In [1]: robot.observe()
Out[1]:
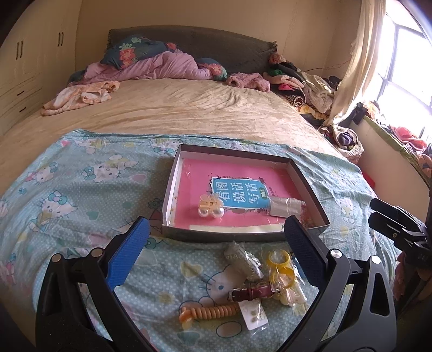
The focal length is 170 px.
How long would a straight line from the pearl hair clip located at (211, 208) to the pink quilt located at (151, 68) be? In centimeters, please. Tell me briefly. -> Roughly 137.1 centimeters.
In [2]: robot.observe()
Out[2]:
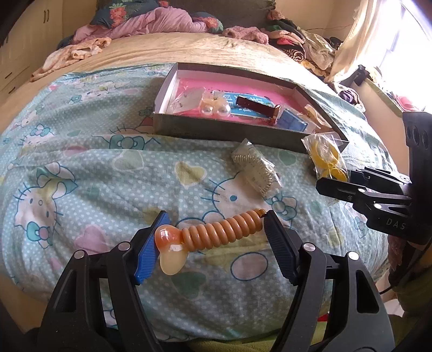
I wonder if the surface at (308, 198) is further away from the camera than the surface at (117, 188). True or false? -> True.
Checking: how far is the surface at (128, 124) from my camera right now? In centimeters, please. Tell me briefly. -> Roughly 20.2 centimeters from the viewpoint.
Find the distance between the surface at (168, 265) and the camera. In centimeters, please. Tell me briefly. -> It's 8.9 centimeters away.
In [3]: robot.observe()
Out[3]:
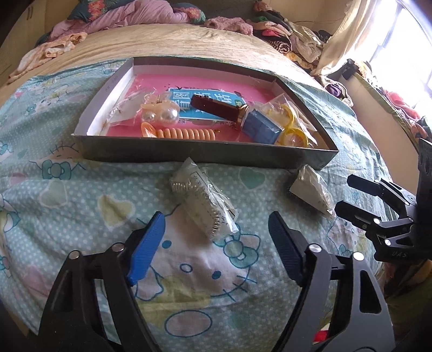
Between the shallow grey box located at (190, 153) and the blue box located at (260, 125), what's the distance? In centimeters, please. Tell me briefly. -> It's about 8.9 centimeters.
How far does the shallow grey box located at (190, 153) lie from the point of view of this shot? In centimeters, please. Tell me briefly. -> Looks like 13.7 centimeters.
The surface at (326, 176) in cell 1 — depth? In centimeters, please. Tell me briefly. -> Around 46.1 centimeters.
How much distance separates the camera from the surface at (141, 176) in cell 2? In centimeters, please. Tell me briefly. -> Roughly 15.1 centimeters.
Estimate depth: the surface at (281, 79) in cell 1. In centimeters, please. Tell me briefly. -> Approximately 140.6 centimeters.
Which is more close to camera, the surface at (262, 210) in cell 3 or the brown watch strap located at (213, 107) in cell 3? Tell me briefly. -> The surface at (262, 210) in cell 3.
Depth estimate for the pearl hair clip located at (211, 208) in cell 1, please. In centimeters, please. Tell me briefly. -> Estimated at 26.7 centimeters.
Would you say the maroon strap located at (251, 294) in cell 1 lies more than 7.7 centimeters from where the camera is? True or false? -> True.
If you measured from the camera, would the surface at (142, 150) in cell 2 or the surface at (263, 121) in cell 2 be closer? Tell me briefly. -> The surface at (142, 150) in cell 2, I think.
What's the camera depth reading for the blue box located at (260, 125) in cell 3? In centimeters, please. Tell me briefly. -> 17.7 centimeters from the camera.
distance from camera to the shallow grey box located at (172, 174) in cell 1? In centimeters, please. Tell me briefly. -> Depth: 31.1 centimeters.
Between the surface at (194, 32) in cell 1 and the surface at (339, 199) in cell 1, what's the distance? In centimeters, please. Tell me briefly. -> It comes to 206.5 centimeters.
